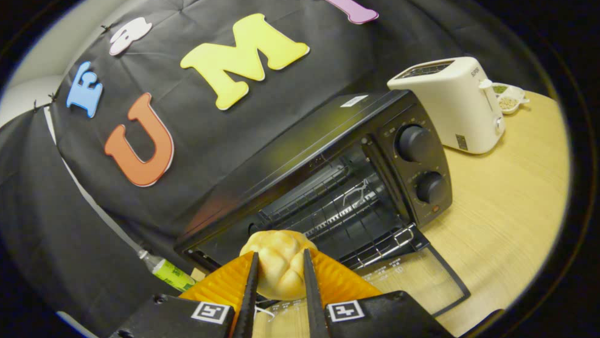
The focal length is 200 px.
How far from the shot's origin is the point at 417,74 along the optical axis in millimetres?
280

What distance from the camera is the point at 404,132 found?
0.15m

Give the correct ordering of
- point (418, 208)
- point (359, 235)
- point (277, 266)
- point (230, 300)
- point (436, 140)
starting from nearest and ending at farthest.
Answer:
point (230, 300) → point (277, 266) → point (436, 140) → point (418, 208) → point (359, 235)

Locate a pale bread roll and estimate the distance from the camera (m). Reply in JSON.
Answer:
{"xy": [279, 259], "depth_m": 0.118}

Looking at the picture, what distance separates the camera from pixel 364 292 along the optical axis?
0.234ft

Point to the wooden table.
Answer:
(513, 207)

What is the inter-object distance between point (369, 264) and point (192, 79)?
2.214 feet

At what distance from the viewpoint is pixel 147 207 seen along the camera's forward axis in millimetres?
530

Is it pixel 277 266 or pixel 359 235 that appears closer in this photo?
pixel 277 266

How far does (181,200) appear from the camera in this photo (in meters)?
0.55

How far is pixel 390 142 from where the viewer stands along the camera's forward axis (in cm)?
15.7

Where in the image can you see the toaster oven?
(331, 172)

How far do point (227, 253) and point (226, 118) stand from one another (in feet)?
1.43

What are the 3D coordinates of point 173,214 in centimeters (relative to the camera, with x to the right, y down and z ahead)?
(-43.0, 18.0, 55.3)

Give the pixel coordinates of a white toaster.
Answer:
(450, 103)

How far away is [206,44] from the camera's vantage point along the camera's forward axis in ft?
1.48

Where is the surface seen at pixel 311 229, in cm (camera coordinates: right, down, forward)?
(2.2, 11.8, 31.7)

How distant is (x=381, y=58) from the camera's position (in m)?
0.51

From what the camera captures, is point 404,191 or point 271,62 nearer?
point 404,191

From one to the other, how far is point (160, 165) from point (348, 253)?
607 mm

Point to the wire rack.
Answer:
(337, 204)

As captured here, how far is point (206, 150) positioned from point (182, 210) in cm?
25.3
